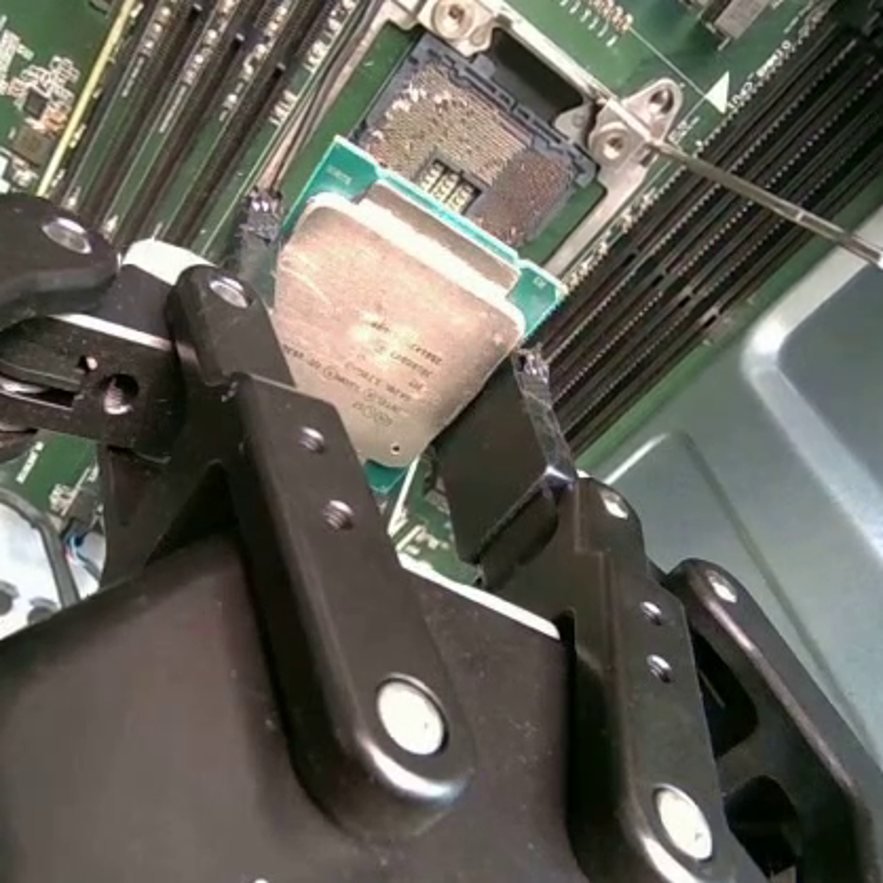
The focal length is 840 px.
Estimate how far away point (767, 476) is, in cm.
19.8
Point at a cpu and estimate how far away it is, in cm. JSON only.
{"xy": [398, 320], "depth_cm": 14.2}
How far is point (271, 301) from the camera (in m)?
0.13
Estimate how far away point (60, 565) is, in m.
0.23
